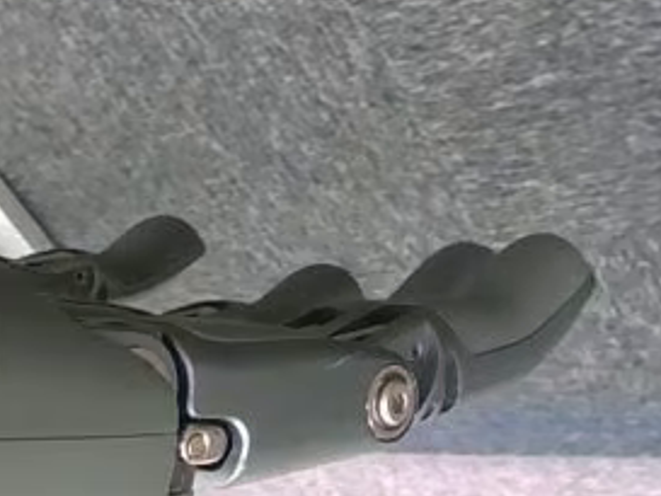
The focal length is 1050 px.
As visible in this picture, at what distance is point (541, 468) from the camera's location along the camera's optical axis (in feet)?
3.952

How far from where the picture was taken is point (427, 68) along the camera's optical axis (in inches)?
32.94

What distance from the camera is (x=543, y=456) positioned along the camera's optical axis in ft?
3.892

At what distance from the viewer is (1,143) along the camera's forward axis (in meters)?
1.087

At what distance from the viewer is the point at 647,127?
81.3cm

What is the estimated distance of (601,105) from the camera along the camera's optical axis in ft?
2.661

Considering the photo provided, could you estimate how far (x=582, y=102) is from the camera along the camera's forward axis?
81.4 cm

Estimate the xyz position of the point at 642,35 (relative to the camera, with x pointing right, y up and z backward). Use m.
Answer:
(0.226, 0.156, -0.752)

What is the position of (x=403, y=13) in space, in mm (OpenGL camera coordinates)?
(56, 184, -802)

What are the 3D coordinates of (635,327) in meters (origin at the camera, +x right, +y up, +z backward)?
(0.280, -0.071, -0.985)

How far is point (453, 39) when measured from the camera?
0.806 metres

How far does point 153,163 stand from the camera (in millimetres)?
1030
